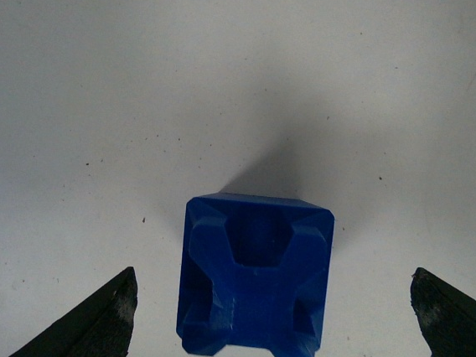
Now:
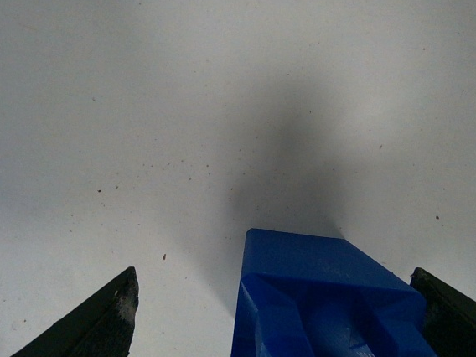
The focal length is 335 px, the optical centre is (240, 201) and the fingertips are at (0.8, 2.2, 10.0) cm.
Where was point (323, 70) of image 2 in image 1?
[276, 54]
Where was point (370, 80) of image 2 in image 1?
[316, 61]
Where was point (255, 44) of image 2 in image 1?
[217, 35]
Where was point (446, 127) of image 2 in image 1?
[383, 99]
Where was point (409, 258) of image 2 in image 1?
[357, 215]
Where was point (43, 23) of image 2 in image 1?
[38, 23]
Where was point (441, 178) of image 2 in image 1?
[381, 144]
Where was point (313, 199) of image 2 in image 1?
[271, 165]
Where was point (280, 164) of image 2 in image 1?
[241, 136]
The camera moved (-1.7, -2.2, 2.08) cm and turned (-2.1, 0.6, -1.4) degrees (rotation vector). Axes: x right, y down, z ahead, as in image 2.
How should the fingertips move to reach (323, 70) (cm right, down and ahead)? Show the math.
In image 1: (276, 54)
Lens distortion: small
With the camera's turn undone = (276, 54) rotated by (2.1, -0.6, 1.4) degrees = (277, 40)
Shift in x = 277 - 323 = -46 px
Pixels from centre = 277 - 240 = 37 px
Depth = (focal length * move right - pixels from centre * move ahead) / shift = (335 * (-1.7) - 37 * 2.08) / (-46) = (-569.5 - 76.96) / (-46) = -646.46 / (-46) = 14.1 cm
Right of the camera = (x - centre x) * depth / focal length = (323 - 240) * 14.1 / 335 = 3.5 cm
Down from the camera = (y - centre y) * depth / focal length = (70 - 201) * 14.1 / 335 = -5.5 cm
From the fingertips = (right, down, depth) - fingertips = (3.5, -5.5, 14.1) - (0.8, 2.2, 10.0) = (2.7, -7.7, 4.1) cm
Would closing now pinch that exact spot? no
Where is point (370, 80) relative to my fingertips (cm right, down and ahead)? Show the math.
In image 1: (316, 61)
Lens distortion: small
With the camera's turn undone = (316, 61) rotated by (2.1, -0.6, 1.4) degrees = (317, 49)
Shift in x = 317 - 370 = -53 px
Pixels from centre = 317 - 240 = 77 px
Depth = (focal length * move right - pixels from centre * move ahead) / shift = (335 * (-1.7) - 77 * 2.08) / (-53) = (-569.5 - 160.16) / (-53) = -729.66 / (-53) = 13.8 cm
Right of the camera = (x - centre x) * depth / focal length = (370 - 240) * 13.8 / 335 = 5.4 cm
Down from the camera = (y - centre y) * depth / focal length = (80 - 201) * 13.8 / 335 = -5.0 cm
From the fingertips = (right, down, depth) - fingertips = (5.4, -5.0, 13.8) - (0.8, 2.2, 10.0) = (4.6, -7.2, 3.8) cm
Would closing now pinch that exact spot? no
